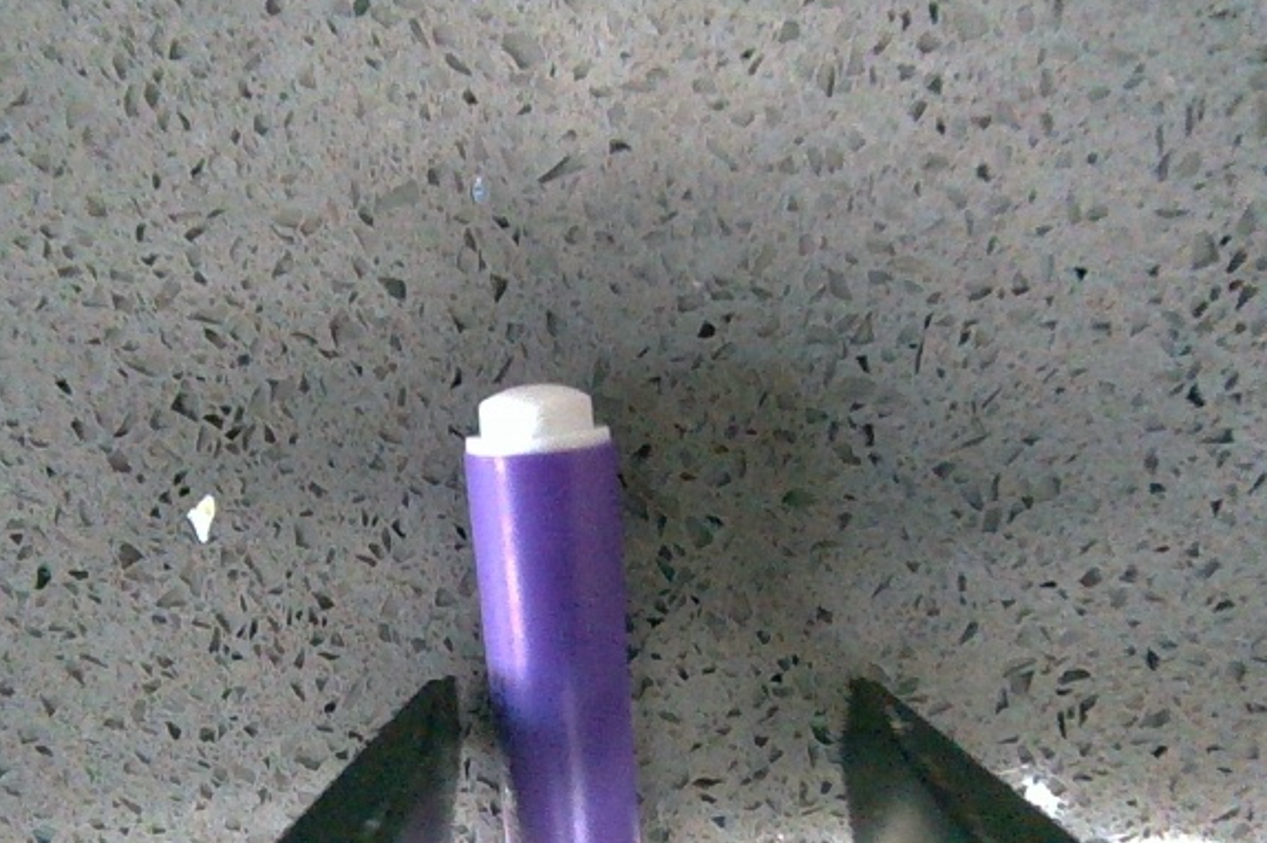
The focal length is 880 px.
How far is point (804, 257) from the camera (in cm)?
9.4
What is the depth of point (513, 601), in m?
0.09
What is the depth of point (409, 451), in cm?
9.8
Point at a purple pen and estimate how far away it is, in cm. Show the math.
Location: (544, 468)
Opposite edges: (499, 722), (629, 714)
Span in pixels = sqrt((629 - 499)^2 + (722 - 714)^2) = 130 px
Actual span ≈ 1.4 cm
Distance from the camera = focal length * actual span / span in pixels = 880 * 1.4 / 130 = 9.5 cm
